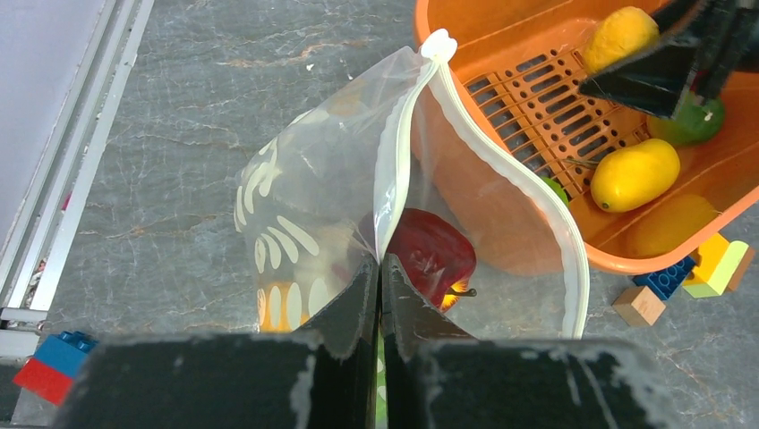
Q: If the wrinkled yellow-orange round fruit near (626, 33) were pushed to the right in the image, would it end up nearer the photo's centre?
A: No
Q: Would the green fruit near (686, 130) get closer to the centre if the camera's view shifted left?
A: No
